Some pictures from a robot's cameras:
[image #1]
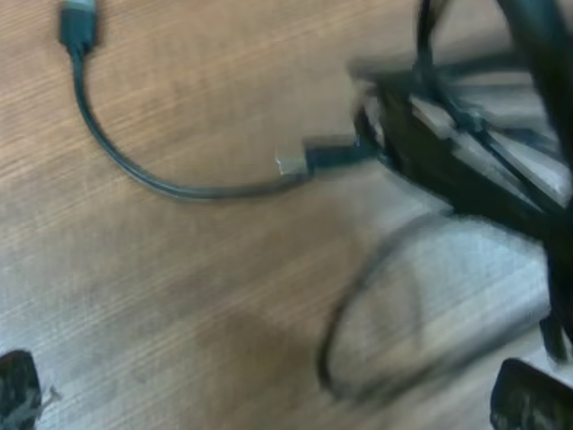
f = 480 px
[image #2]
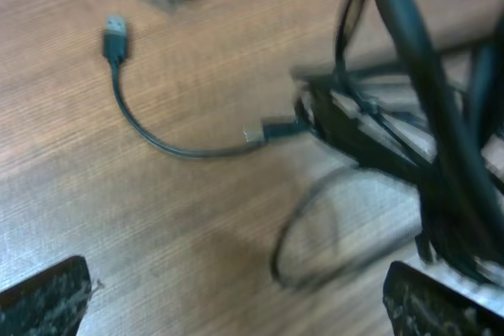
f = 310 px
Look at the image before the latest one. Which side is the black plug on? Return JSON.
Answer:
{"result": "left"}
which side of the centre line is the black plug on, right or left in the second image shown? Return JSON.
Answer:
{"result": "left"}
